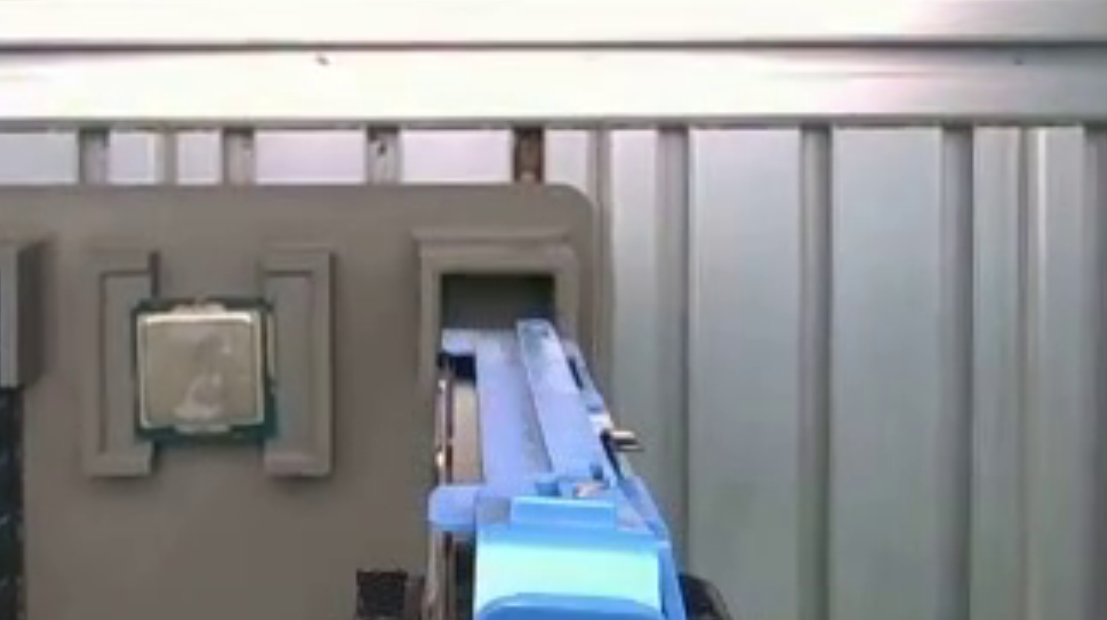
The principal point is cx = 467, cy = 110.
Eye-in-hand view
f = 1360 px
**Question:** Where in 3D space is the processor, relative to the camera? Use the camera axes x forward, y right, z down and give the answer in m.
**Answer:** (0.354, -0.069, 0.068)

